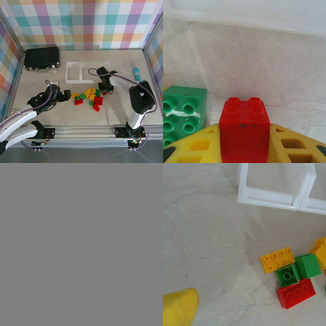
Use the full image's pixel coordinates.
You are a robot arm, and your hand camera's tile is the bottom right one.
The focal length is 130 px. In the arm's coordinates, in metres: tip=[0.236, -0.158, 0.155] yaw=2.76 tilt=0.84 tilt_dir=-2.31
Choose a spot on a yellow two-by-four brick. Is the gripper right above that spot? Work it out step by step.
Yellow two-by-four brick: at (277, 260)
Going straight down, the gripper lands at: (233, 291)
Error right in the picture ≈ 0.073 m
Error up in the picture ≈ 0.053 m
Picture right, in the arm's axes = (cos(yaw), sin(yaw)) = (cos(2.76), sin(2.76)) = (-0.928, 0.372)
Picture up, in the arm's axes = (-sin(yaw), cos(yaw)) = (-0.372, -0.928)
Move = error right × picture right + error up × picture up = 0.073 × (-0.928, 0.372) + 0.053 × (-0.372, -0.928) = (-0.087, -0.022) m
Target = tip + move = (0.236, -0.158) + (-0.087, -0.022) = (0.149, -0.180) m
Length of the move = √((-0.087)² + (-0.022)²) = 0.090 m
Lined up (within 0.02 m)? 0.090 ≥ 0.02, so no
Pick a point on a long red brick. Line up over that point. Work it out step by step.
Long red brick: at (296, 292)
Going straight down, the gripper lands at: (233, 291)
Error right in the picture ≈ 0.102 m
Error up in the picture ≈ -0.003 m
Picture right, in the arm's axes = (cos(yaw), sin(yaw)) = (cos(2.76), sin(2.76)) = (-0.928, 0.372)
Picture up, in the arm's axes = (-sin(yaw), cos(yaw)) = (-0.372, -0.928)
Move = error right × picture right + error up × picture up = 0.102 × (-0.928, 0.372) + (-0.003) × (-0.372, -0.928) = (-0.094, 0.041) m
Target = tip + move = (0.236, -0.158) + (-0.094, 0.041) = (0.142, -0.117) m
Length of the move = √((-0.094)² + 0.041²) = 0.103 m
Already lined up (within 0.02 m)? 0.103 ≥ 0.02, so no
